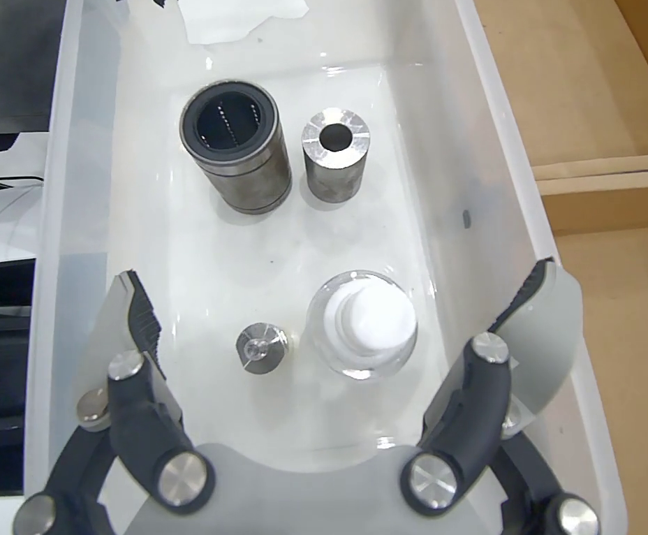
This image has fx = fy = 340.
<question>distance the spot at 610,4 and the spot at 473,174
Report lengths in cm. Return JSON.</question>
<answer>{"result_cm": 27.8}</answer>
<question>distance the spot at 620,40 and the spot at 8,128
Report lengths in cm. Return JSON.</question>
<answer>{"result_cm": 67.8}</answer>
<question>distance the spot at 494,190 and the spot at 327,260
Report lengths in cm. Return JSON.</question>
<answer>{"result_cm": 11.3}</answer>
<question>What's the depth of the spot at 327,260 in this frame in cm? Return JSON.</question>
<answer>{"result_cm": 22.2}</answer>
